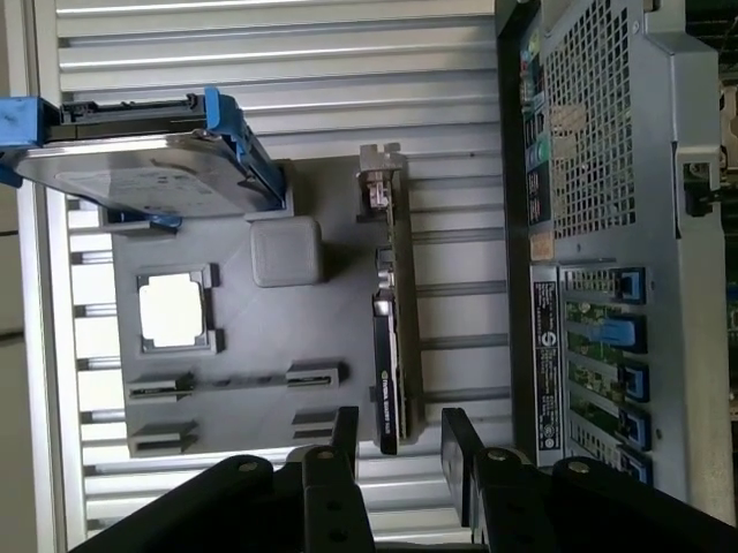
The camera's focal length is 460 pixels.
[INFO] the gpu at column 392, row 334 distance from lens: 25.5 centimeters
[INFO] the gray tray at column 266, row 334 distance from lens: 32.8 centimeters
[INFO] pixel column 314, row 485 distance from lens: 9.7 centimeters
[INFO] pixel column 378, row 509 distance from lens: 33.8 centimeters
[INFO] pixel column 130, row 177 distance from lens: 21.8 centimeters
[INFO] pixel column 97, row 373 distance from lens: 33.4 centimeters
